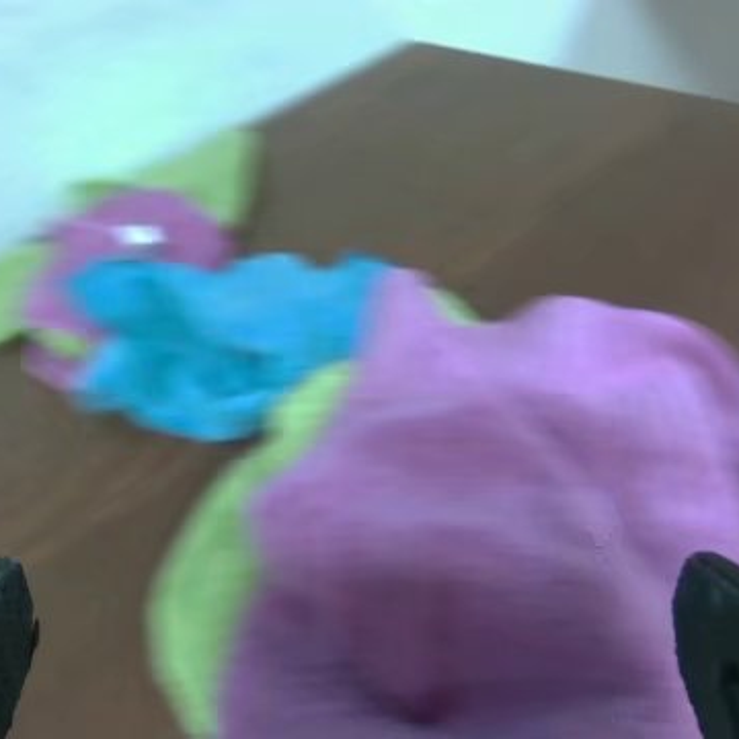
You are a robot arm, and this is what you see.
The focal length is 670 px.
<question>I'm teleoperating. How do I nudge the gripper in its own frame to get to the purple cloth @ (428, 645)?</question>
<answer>2.6 cm to the right / 9.2 cm down / 7.9 cm forward</answer>
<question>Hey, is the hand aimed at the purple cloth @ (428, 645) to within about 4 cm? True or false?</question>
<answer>False</answer>
